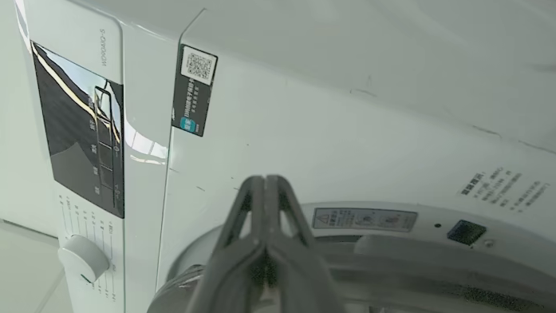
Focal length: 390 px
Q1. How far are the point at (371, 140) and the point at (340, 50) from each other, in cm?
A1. 7.5cm

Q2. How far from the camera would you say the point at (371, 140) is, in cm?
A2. 26.9cm

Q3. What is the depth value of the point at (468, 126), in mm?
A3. 261mm

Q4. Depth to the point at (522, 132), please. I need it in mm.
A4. 267mm

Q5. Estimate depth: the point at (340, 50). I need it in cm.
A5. 29.7cm

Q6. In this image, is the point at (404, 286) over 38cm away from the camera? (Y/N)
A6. N

